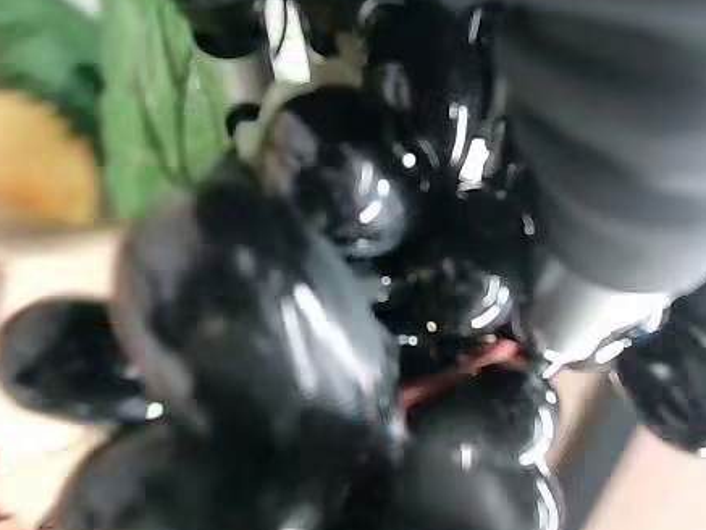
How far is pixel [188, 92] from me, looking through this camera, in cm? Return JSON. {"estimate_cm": 17.8}
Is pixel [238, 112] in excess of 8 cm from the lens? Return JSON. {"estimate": true}
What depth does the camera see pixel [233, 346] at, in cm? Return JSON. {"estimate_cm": 5.9}
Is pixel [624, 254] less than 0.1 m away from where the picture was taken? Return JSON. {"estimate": true}
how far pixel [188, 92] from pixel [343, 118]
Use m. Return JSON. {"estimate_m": 0.117}
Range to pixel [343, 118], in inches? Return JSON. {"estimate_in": 3.1}
